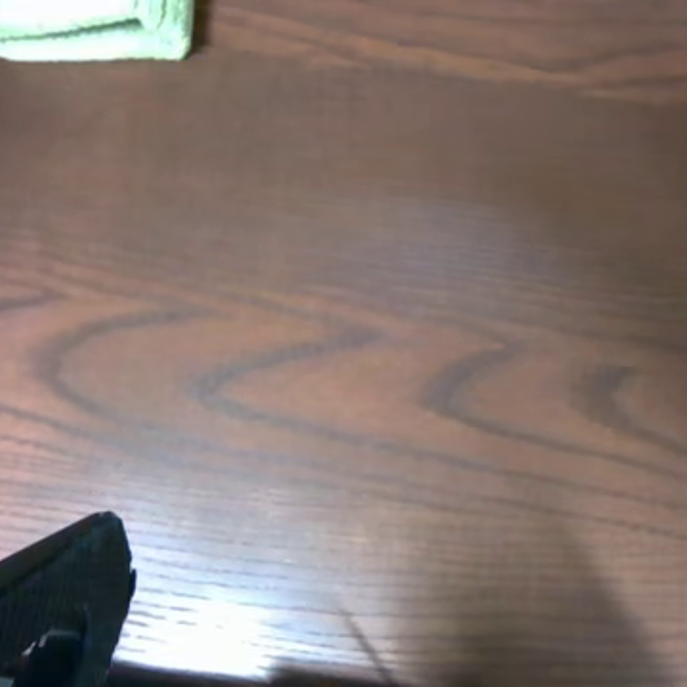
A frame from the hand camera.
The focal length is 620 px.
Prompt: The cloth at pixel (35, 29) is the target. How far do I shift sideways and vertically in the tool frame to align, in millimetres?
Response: Move the gripper 246 millimetres to the left and 89 millimetres up.

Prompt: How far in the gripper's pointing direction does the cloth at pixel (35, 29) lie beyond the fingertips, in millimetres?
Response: The cloth at pixel (35, 29): 360 millimetres.

